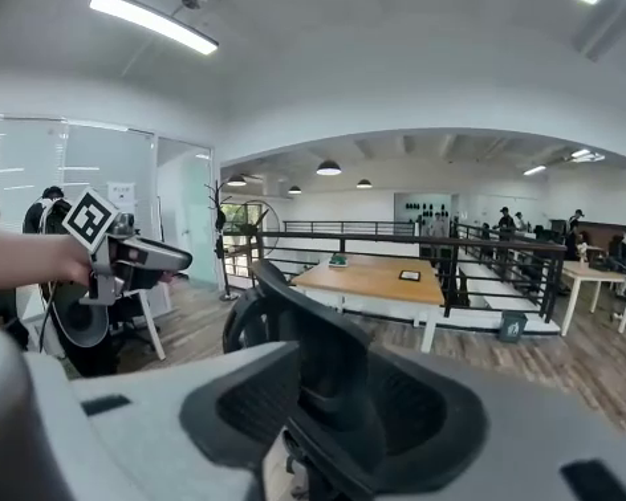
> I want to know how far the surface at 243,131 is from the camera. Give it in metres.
2.71 m
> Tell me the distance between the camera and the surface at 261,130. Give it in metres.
2.55 m
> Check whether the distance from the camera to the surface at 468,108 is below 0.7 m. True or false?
false
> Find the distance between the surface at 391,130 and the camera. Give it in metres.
1.83 m
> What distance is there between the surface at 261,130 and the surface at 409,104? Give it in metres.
1.94 m
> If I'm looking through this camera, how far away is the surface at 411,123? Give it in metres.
1.72 m
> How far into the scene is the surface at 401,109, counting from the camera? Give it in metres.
1.74 m
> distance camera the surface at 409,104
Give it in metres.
1.69 m
